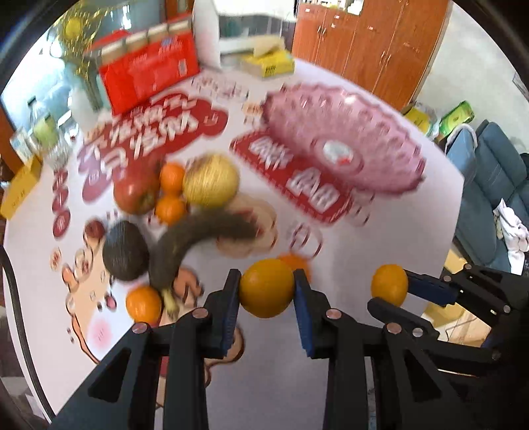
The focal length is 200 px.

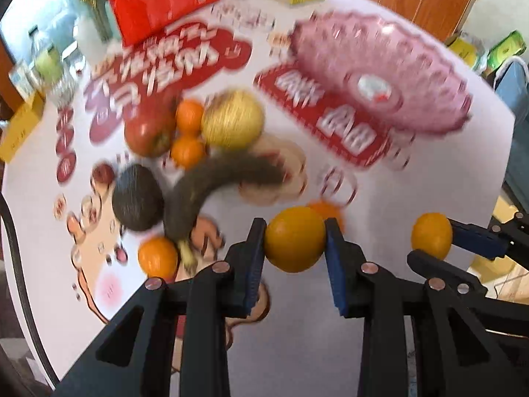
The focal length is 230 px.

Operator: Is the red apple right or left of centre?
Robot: left
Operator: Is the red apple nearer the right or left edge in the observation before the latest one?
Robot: left
